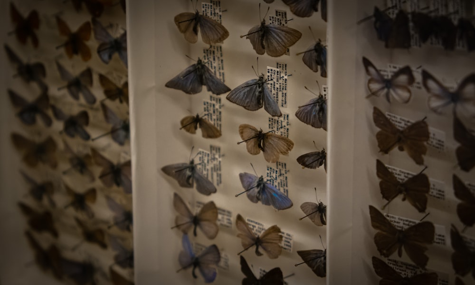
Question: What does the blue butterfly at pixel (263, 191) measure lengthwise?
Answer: About 2.9 centimeters

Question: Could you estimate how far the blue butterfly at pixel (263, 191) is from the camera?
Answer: About 35.8 centimeters

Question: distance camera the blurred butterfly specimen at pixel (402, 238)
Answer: About 32.0 centimeters

